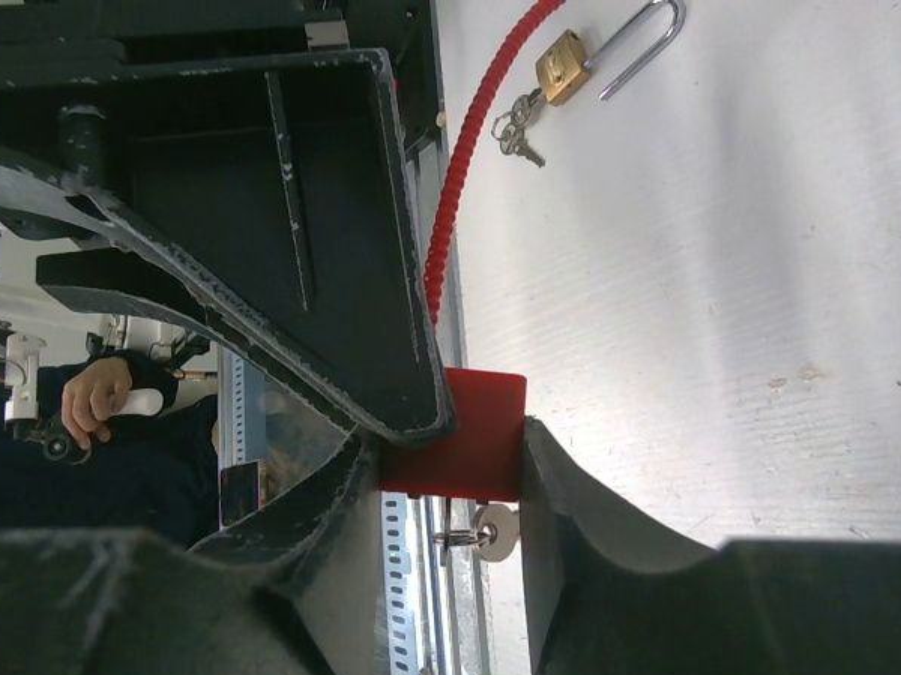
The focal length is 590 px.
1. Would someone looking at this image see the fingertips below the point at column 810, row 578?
No.
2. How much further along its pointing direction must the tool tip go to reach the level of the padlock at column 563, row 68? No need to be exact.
24cm.
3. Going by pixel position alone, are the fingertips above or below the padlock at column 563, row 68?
Below.
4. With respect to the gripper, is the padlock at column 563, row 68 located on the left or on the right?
Right.
